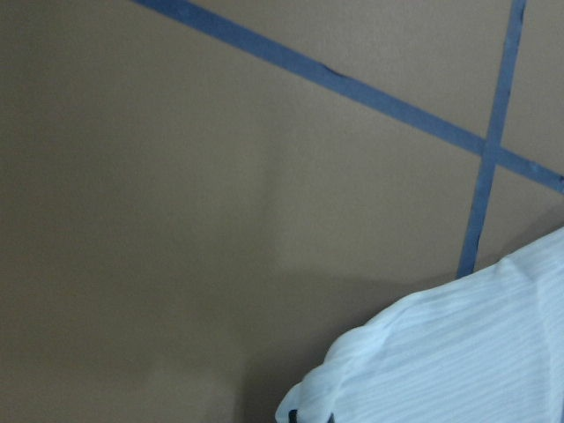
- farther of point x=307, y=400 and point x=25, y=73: point x=307, y=400
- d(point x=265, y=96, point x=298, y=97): 1.5 centimetres
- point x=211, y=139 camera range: 16.9 centimetres
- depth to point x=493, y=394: 20.5 centimetres
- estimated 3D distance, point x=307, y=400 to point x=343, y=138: 11.5 centimetres
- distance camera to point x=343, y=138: 18.6 centimetres
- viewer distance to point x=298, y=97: 18.0 centimetres
